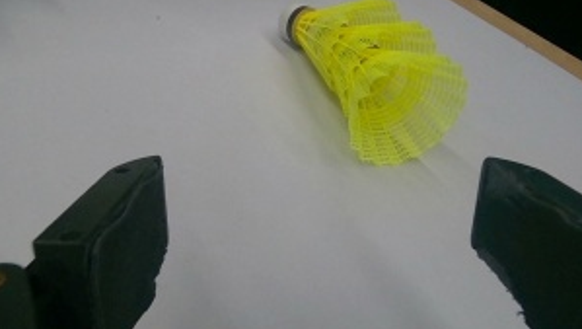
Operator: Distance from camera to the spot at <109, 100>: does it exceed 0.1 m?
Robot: Yes
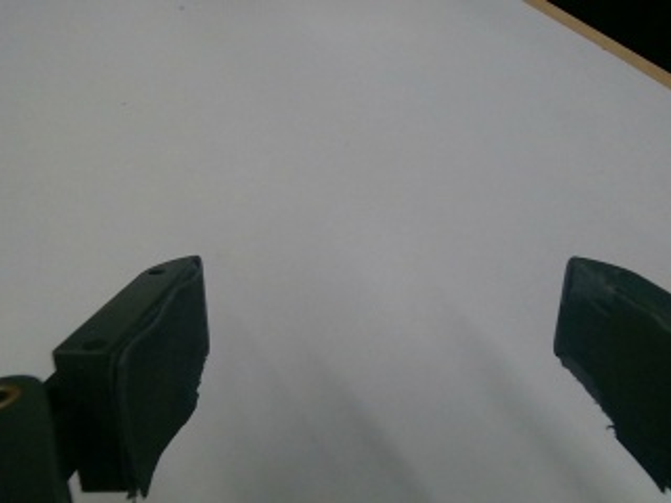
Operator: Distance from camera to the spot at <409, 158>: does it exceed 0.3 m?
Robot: No
